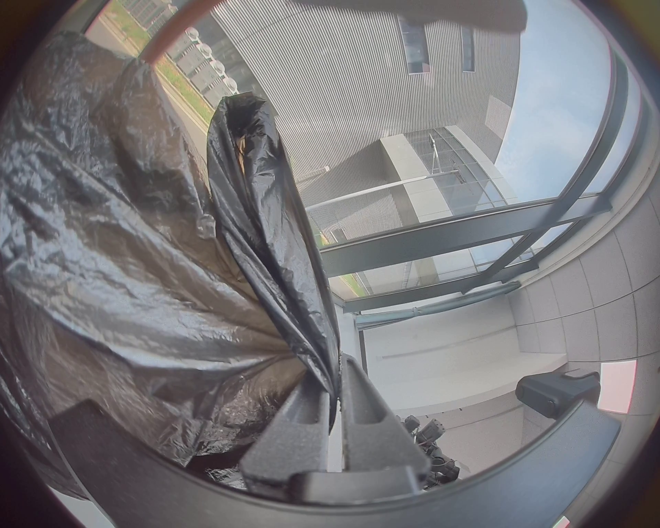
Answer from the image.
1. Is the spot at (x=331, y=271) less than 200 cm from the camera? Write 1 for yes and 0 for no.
1
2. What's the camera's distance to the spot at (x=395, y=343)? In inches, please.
About 111 in
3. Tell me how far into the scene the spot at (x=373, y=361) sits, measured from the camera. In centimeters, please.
About 284 cm
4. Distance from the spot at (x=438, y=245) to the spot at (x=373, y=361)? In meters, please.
About 2.68 m
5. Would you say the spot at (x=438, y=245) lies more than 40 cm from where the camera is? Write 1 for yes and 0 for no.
1
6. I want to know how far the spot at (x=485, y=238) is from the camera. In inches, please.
About 30 in
